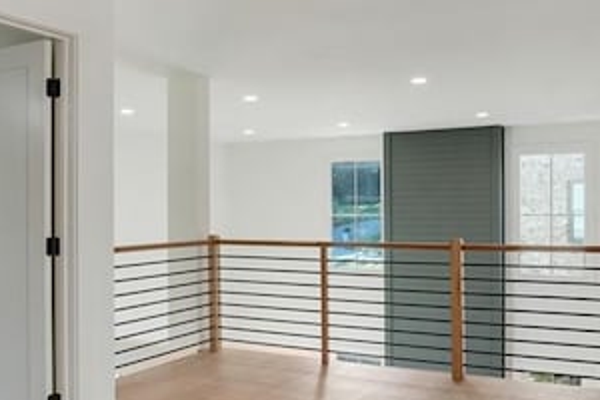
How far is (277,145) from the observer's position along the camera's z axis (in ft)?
33.7

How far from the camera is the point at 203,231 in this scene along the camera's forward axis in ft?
18.2

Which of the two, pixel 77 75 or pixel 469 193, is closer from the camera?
pixel 77 75

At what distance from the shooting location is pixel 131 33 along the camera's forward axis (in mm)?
4229

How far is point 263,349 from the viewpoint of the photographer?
6.22 meters

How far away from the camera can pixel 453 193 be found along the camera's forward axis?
844 cm

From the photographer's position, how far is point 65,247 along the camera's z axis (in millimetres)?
2970

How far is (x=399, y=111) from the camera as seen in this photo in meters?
7.28

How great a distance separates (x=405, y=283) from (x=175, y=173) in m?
4.18

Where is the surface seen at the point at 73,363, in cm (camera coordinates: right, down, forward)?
(-104, 75, 299)

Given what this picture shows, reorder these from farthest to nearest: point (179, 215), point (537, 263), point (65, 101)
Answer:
point (537, 263), point (179, 215), point (65, 101)

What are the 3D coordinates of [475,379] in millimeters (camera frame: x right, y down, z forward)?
(1258, 1283, 4605)

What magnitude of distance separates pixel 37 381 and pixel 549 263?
22.0 feet

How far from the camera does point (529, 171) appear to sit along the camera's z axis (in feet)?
27.3

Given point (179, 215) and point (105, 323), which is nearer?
point (105, 323)

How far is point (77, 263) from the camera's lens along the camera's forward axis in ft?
9.76

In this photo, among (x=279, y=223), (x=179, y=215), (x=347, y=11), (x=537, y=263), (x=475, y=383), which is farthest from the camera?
(x=279, y=223)

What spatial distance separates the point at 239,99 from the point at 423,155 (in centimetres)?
317

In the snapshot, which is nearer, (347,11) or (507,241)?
(347,11)

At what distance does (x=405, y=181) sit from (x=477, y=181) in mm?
986

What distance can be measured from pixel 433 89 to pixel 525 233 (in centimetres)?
319

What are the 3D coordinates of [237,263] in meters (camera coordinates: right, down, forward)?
(-0.97, 0.99, 10.14)

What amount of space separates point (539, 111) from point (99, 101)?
18.1ft
